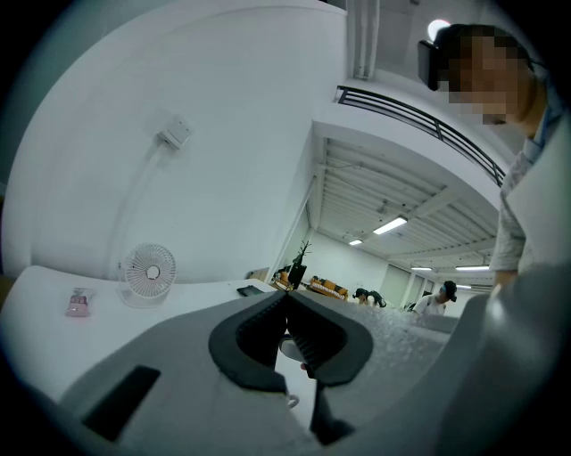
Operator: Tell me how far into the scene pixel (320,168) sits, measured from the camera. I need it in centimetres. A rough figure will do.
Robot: 217 centimetres
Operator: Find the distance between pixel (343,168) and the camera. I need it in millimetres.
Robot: 2128 millimetres
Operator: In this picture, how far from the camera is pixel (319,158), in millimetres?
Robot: 1908 millimetres
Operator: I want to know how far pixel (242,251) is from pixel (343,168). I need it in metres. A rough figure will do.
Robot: 2.10 metres
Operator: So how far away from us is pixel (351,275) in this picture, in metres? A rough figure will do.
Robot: 4.88 metres
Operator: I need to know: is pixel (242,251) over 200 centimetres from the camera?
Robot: no
